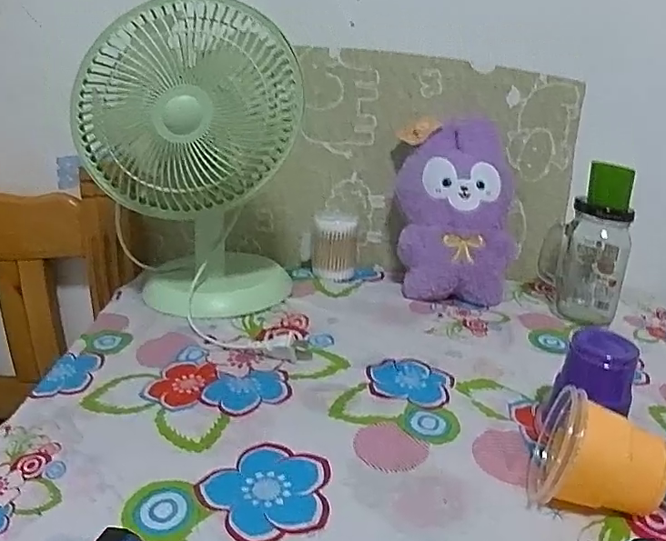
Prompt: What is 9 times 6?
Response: Nine times six is 54.

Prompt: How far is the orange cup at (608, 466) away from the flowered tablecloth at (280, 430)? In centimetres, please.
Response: Around 22.8 cm.

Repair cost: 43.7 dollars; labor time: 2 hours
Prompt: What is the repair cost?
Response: 43.7 dollars

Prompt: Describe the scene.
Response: A table with a colorful floral cloth stands against a pale wall, with a wooden chair to the left. On it are a light green fan, a purple plush toy, a container of cotton swabs and a glass jar mug. A purple cup and an orange cup lie near the right edge.

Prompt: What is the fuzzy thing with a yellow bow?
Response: It is a plush toy.

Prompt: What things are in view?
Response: Fan, plush toy, cotton swabs, glass jar, cups, table, chair

